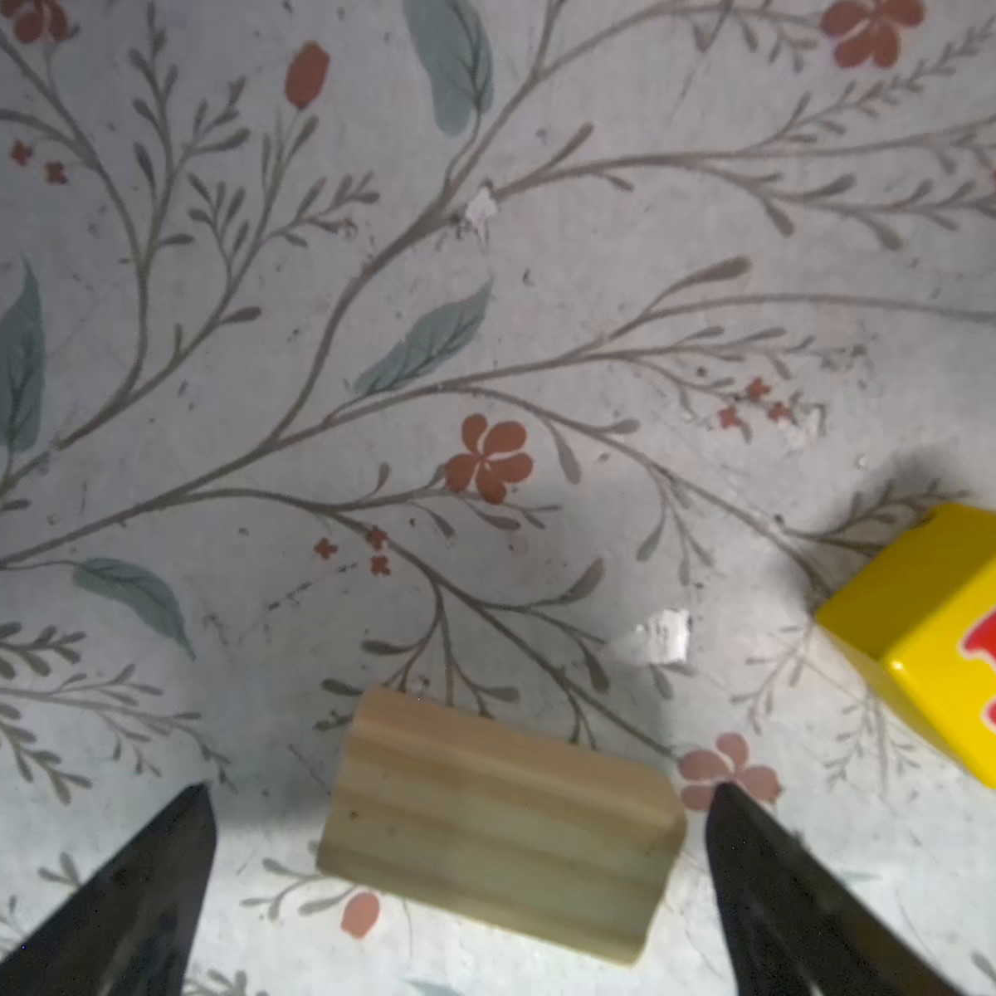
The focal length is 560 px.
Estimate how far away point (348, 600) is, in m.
0.107
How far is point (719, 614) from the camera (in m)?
0.104
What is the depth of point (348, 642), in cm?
10.8
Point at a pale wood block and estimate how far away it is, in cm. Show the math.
Pixel: (488, 821)
Edge pixels: (337, 774), (668, 875)
Size in pixels = sqrt((668 - 337)^2 + (875 - 774)^2) = 346 px
True size: about 5.9 cm
Distance = focal length * true size / size in pixels = 560 * 5.9 / 346 = 9.5 cm
